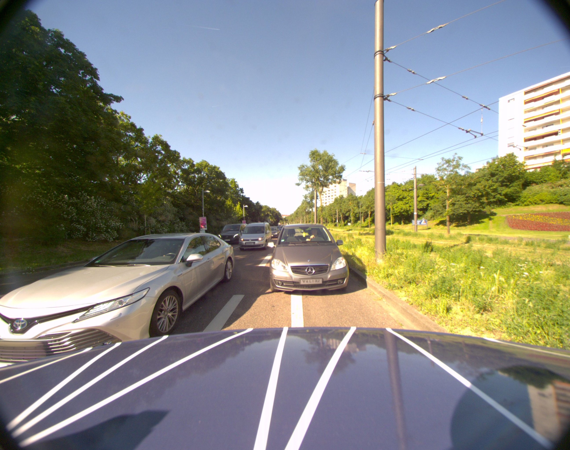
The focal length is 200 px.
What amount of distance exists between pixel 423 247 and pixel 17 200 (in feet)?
72.8

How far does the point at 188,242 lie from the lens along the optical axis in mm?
4261

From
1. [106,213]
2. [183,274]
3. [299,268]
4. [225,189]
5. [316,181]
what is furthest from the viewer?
[225,189]

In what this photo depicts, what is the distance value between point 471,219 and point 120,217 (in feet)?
169

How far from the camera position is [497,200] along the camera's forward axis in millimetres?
36829

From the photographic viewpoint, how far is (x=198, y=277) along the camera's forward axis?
3880 millimetres

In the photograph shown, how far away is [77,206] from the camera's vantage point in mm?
14677

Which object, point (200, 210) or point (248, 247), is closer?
point (248, 247)

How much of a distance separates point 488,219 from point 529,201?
7.51m

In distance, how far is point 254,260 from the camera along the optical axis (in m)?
9.68

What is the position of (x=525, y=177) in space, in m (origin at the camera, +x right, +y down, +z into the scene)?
(43.26, -9.01, 36.11)

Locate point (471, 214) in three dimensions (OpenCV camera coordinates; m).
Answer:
(35.45, -2.37, 38.28)

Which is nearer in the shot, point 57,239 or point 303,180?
point 57,239

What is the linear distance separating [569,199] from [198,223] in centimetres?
5556

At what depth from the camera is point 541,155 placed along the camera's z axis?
189 feet

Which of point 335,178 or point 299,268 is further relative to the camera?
point 335,178

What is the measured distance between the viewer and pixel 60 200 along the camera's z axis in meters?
14.1

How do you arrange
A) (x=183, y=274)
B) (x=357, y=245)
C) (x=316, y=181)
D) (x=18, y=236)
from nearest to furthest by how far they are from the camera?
1. (x=183, y=274)
2. (x=357, y=245)
3. (x=18, y=236)
4. (x=316, y=181)

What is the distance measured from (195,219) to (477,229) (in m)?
43.5

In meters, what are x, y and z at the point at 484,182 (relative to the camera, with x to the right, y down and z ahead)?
(30.70, -7.00, 31.01)

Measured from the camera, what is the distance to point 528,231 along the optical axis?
26.4 metres

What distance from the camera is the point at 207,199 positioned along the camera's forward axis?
34.7m

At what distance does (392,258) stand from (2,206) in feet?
63.0
